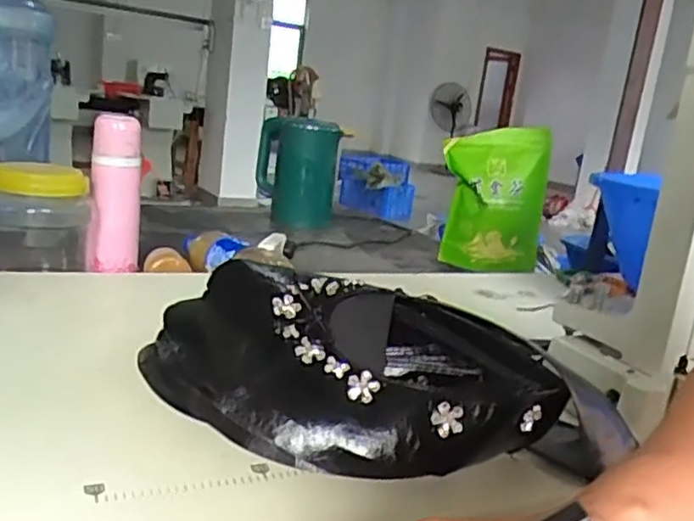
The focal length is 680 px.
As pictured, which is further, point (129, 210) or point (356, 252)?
point (356, 252)

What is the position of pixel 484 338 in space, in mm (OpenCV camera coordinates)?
(100, 56, 492)

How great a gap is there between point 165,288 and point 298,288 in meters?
0.342

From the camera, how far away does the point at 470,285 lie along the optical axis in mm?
952

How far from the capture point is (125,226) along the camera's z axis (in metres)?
0.958

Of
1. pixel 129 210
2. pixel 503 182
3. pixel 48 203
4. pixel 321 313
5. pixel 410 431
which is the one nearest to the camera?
pixel 410 431

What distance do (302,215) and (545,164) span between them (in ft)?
1.901

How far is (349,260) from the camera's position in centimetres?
128.2

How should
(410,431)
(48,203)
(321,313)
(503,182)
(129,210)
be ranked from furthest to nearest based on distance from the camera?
(503,182)
(129,210)
(48,203)
(321,313)
(410,431)

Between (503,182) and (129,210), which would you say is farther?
(503,182)

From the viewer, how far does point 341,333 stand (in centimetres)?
47.0

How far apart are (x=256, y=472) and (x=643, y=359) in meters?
0.337

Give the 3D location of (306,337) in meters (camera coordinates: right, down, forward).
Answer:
(-0.027, 0.051, 0.449)

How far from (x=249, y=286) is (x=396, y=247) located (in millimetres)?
932

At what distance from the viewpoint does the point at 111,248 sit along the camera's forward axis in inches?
38.45

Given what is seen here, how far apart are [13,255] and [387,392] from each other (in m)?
0.782

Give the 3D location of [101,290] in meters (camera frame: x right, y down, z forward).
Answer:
(-0.270, 0.033, 0.746)

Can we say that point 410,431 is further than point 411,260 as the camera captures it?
No

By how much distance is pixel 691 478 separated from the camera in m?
0.264

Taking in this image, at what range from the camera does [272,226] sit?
1479 millimetres

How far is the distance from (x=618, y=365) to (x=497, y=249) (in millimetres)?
698

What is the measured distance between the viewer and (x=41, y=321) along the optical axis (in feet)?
2.100

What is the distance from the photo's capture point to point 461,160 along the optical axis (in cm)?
122.6
